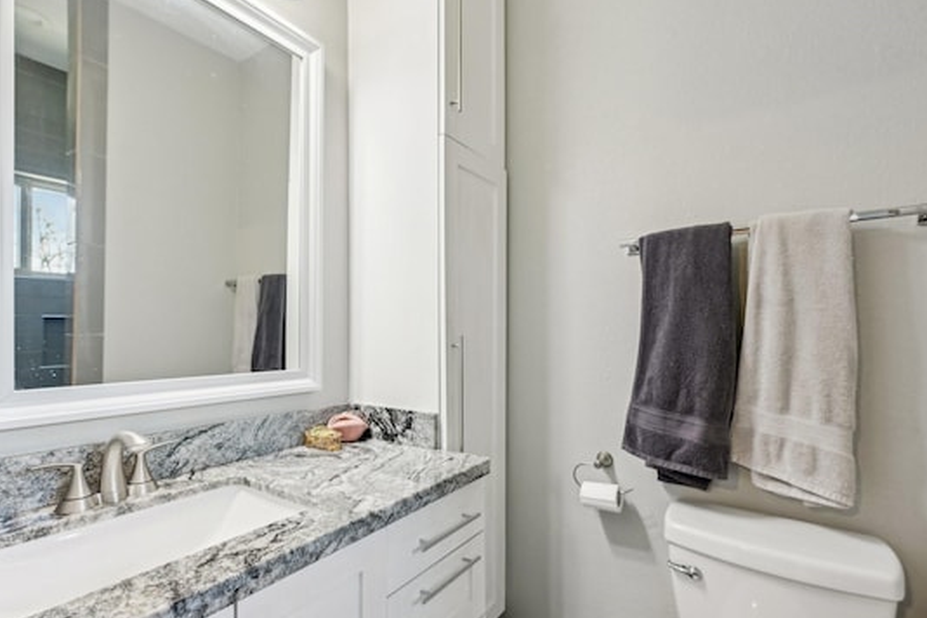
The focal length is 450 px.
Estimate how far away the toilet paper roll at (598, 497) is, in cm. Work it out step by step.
Edges: (578, 494), (623, 499)
Actual size ≈ 13.0 cm
Apparent size = √((623 - 578)² + (499 - 494)²) = 45 px
Depth = focal length · actual size / apparent size = 450 · 13.0 / 45 = 130.0 cm
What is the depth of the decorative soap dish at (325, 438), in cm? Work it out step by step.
Edges: (303, 436), (341, 441)
Actual size ≈ 10.9 cm
Apparent size = √((341 - 303)² + (441 - 436)²) = 38 px
Depth = focal length · actual size / apparent size = 450 · 10.9 / 38 = 129.1 cm
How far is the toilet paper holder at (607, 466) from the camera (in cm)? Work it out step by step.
Edges: (577, 488), (634, 488)
Actual size ≈ 17.3 cm
Apparent size = 634 - 577 = 57 px
Depth = focal length · actual size / apparent size = 450 · 17.3 / 57 = 136.6 cm
